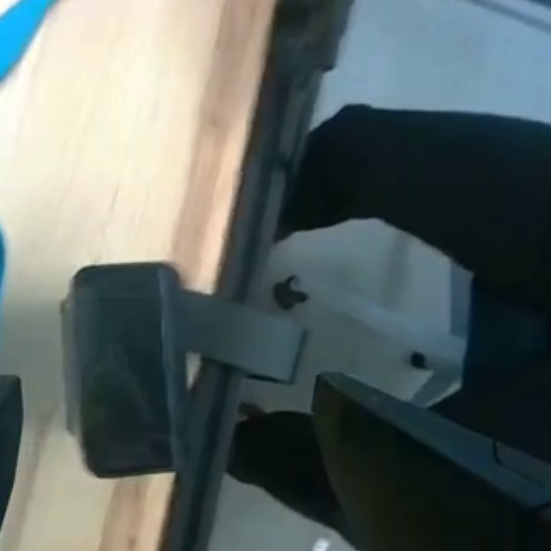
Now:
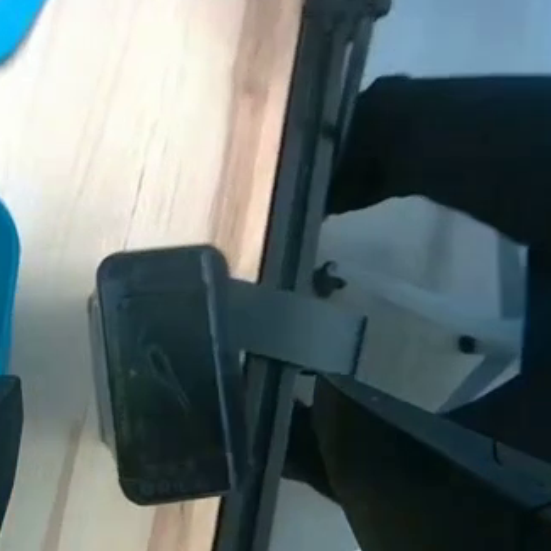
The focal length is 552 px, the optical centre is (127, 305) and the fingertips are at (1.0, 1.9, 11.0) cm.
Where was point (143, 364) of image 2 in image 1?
[108, 360]
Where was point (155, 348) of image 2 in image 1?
[118, 347]
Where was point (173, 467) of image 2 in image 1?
[128, 448]
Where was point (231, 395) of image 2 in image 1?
[178, 391]
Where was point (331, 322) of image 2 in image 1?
[275, 334]
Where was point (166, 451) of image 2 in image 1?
[123, 435]
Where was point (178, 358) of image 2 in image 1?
[136, 357]
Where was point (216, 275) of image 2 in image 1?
[170, 288]
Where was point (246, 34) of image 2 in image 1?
[214, 75]
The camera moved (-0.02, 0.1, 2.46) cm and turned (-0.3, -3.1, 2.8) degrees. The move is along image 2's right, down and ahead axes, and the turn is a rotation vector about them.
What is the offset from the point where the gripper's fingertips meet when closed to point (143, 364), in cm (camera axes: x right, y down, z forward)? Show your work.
Same point in image 1: (108, 360)
Lens distortion: small
Corrected for the turn = (108, 360) rotated by (0.3, 3.1, -2.8) degrees = (141, 357)
Shift in y = 357 − 364 = -7 px, too small to triangulate
Estimated depth ≈ 12.6 cm
Right of the camera = (x − centre x) × depth ÷ focal length = (143 − 127) × 12.6 ÷ 552 = 0.4 cm
Down from the camera = (y − centre y) × depth ÷ focal length = (364 − 305) × 12.6 ÷ 552 = 1.3 cm
From the fingertips = (right, down, depth) − fingertips = (0.4, 1.3, 12.6) − (1.0, 1.9, 11.0) = (-0.6, -0.6, 1.6) cm
Is that point where the fingertips would close? no
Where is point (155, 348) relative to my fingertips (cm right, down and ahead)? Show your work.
Same point in image 1: (118, 347)
Lens distortion: small
Corrected for the turn = (118, 347) rotated by (0.3, 3.1, -2.8) degrees = (150, 344)
Shift in x = 150 − 155 = -5 px, too small to triangulate
Estimated depth ≈ 12.6 cm
Right of the camera = (x − centre x) × depth ÷ focal length = (155 − 127) × 12.6 ÷ 552 = 0.6 cm
Down from the camera = (y − centre y) × depth ÷ focal length = (348 − 305) × 12.6 ÷ 552 = 1.0 cm
From the fingertips = (right, down, depth) − fingertips = (0.6, 1.0, 12.6) − (1.0, 1.9, 11.0) = (-0.4, -0.9, 1.6) cm
Is that point where the fingertips would close? no
